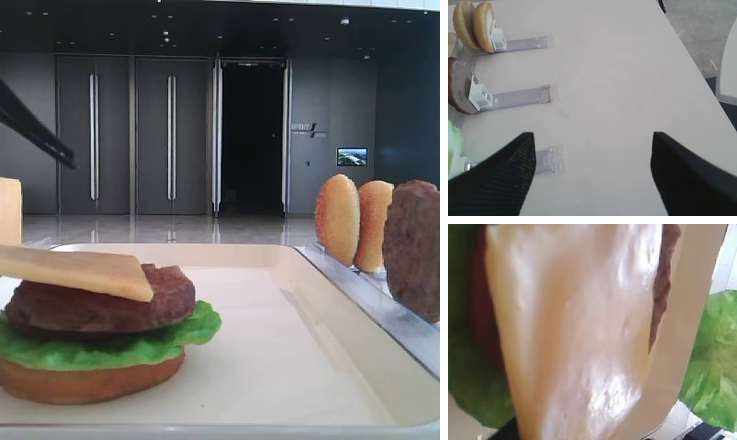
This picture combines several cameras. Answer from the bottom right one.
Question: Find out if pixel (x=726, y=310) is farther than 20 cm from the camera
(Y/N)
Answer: Y

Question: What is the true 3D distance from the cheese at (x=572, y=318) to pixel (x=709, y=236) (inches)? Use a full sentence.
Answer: From the cheese at (x=572, y=318) to pixel (x=709, y=236) it is 7.1 in.

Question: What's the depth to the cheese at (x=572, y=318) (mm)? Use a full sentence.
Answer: Seen from the camera, the cheese at (x=572, y=318) lies at a depth of 104 mm.

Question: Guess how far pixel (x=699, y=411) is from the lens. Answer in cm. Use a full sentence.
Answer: Pixel (x=699, y=411) has a depth from the camera of 33.8 cm.

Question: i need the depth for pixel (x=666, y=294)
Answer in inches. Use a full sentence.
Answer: Seen from the camera, pixel (x=666, y=294) lies at a depth of 7.1 in.

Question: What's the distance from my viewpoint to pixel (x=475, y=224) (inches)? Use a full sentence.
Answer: Pixel (x=475, y=224) sits 4.8 in from the camera.

